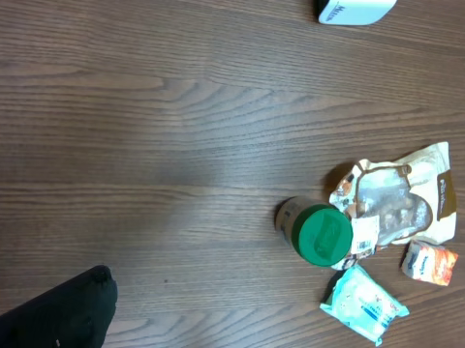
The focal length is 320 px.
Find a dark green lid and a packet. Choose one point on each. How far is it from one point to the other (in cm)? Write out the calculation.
Dark green lid: at (323, 233), depth ≈ 33.8 cm
Packet: at (361, 304), depth ≈ 43.5 cm
Offset across the image ≈ 13.6 cm
Depth offset = 43.5 - 33.8 = 9.7 cm
Distance = sqrt(offset across the image^2 + depth offset^2) = sqrt(13.6^2 + 9.7^2) = 16.7 cm
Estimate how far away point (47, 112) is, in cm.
32.6
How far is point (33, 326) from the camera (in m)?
0.066
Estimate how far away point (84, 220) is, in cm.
34.4
